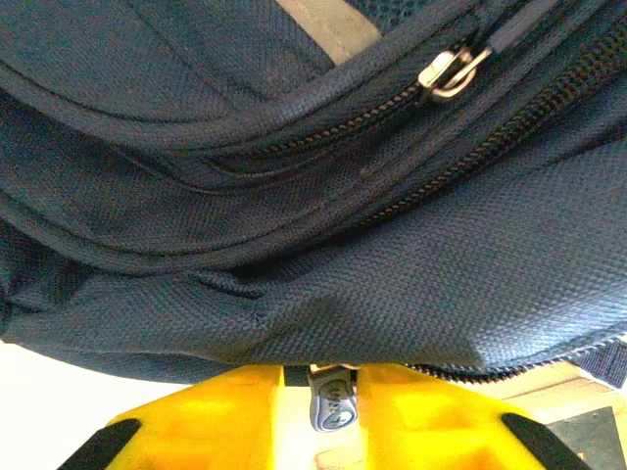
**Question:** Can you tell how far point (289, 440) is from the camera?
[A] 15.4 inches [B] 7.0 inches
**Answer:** [B]

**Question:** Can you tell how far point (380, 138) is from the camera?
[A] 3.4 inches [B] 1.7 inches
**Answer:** [A]

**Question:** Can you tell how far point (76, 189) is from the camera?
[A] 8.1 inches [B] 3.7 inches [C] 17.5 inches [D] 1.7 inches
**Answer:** [B]

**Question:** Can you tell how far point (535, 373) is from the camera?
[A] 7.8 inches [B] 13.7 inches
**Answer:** [A]

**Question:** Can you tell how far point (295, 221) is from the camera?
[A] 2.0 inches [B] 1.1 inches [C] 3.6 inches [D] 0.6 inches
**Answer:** [C]

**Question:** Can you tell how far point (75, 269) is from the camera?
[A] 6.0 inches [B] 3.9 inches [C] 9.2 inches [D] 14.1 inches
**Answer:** [B]

